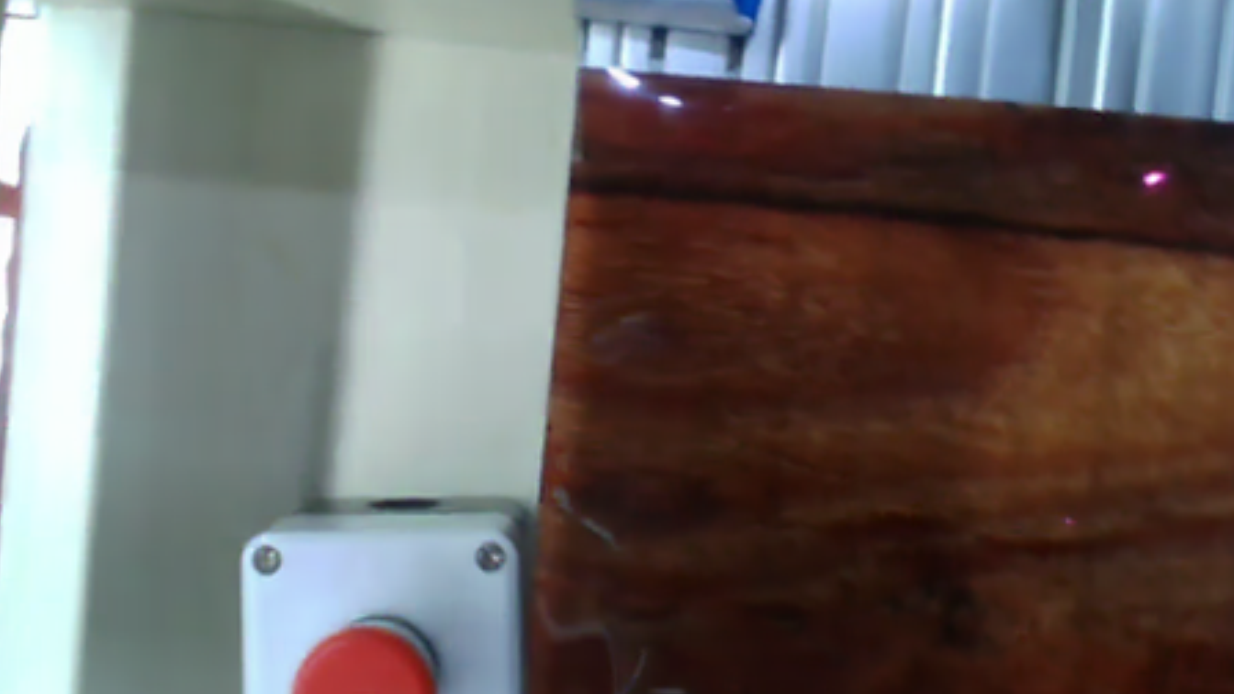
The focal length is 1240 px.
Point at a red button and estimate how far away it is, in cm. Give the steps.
Pixel: (364, 662)
Endpoints: (297, 670), (434, 685)
Span in pixels = √((434 − 297)² + (685 − 670)²) = 138 px
Real span ≈ 3.2 cm
Depth = focal length × real span ÷ span in pixels = 1240 × 3.2 ÷ 138 = 28.8 cm
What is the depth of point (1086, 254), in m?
0.628
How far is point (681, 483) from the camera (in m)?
0.638
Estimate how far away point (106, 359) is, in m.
0.385
